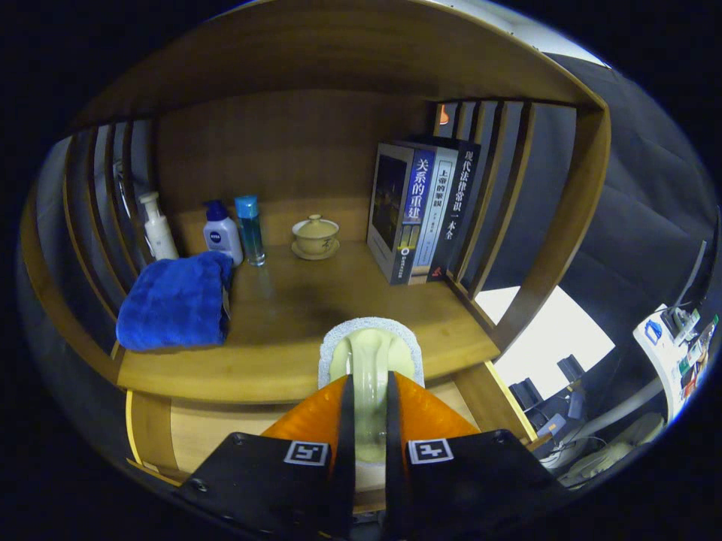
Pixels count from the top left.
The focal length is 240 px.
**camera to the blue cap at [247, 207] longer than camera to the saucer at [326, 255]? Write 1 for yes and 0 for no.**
0

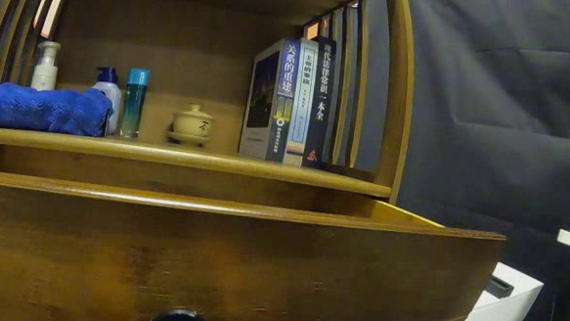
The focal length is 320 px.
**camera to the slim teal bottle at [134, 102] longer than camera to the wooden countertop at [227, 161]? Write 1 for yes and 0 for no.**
1

